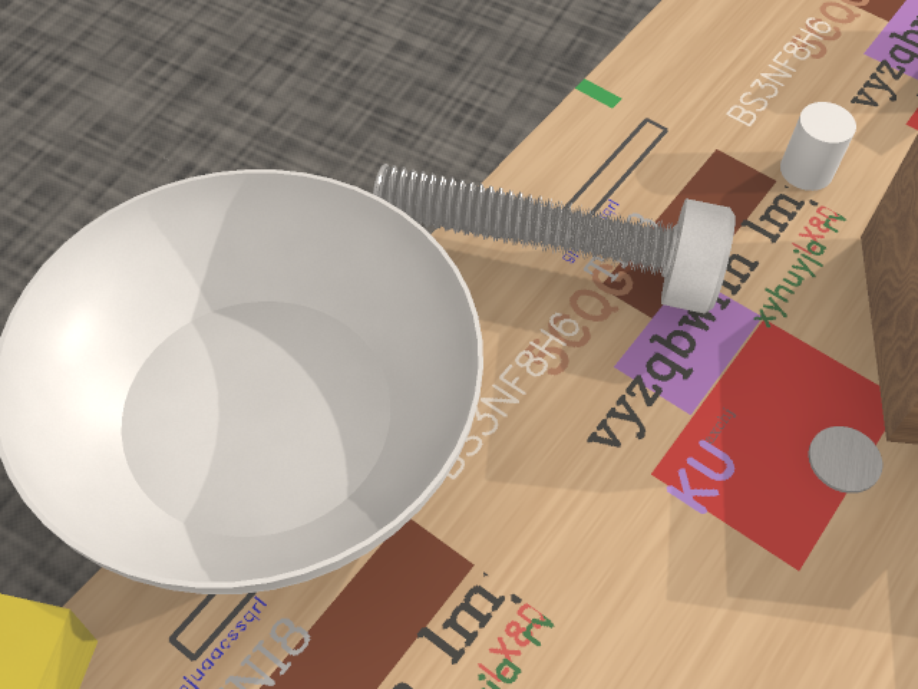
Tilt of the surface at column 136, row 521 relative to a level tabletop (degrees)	36
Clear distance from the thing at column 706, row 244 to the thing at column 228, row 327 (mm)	14
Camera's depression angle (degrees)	58
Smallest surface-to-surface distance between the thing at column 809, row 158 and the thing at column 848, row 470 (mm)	105
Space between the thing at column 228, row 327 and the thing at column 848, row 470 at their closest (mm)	116
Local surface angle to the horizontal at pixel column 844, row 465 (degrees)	0
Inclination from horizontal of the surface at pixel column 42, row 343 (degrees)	60
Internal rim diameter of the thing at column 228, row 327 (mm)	145
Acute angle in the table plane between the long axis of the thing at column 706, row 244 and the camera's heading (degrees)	78
